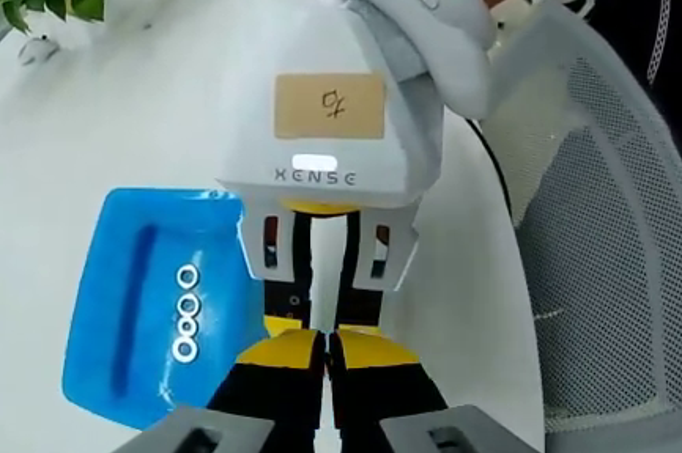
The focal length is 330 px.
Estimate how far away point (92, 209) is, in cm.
27.1
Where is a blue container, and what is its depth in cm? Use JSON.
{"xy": [123, 371], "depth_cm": 18.7}
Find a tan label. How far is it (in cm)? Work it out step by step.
Position in the image: (315, 104)
Endpoints: (276, 106), (383, 106)
Apparent size = 383 - 276 = 107 px
Real size ≈ 2.5 cm
Depth = focal length × real size / apparent size = 330 × 2.5 / 107 = 7.7 cm
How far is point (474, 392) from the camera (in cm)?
18.9
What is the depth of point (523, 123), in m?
0.324
